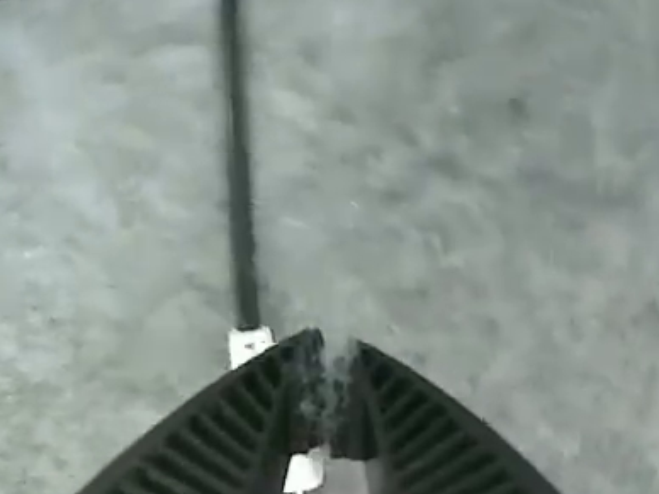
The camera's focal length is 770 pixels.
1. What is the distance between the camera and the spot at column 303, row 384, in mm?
Estimated at 119 mm.
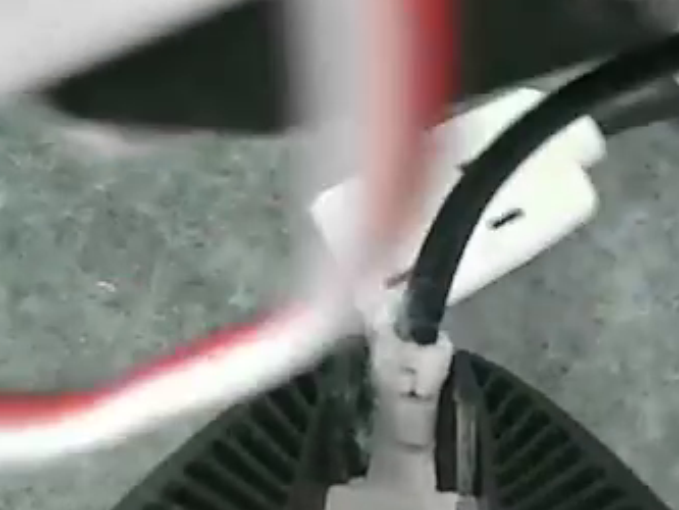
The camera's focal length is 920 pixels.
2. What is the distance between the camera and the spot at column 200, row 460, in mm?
Estimated at 105 mm.
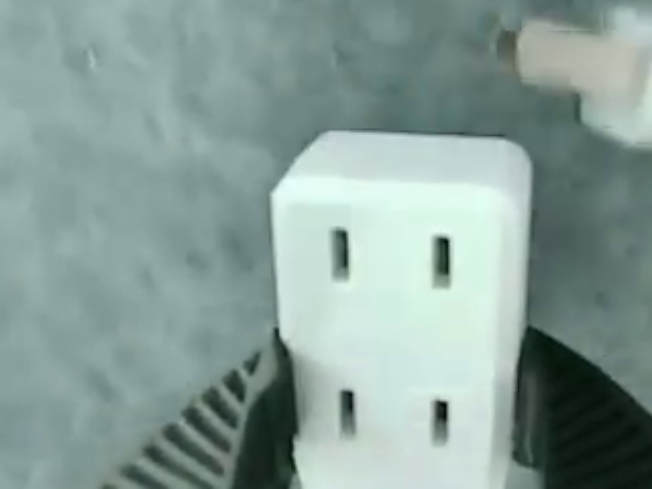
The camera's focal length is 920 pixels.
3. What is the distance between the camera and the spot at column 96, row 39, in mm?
Estimated at 125 mm.
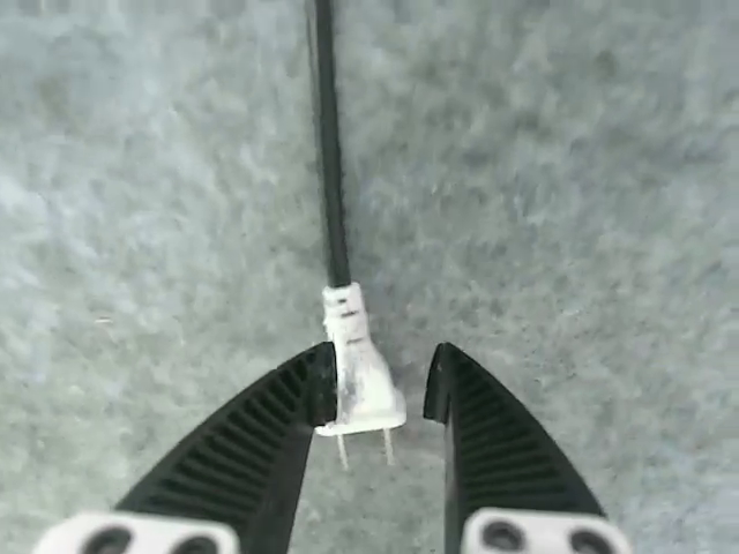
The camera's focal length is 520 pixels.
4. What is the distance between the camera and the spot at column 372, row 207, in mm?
Estimated at 128 mm.
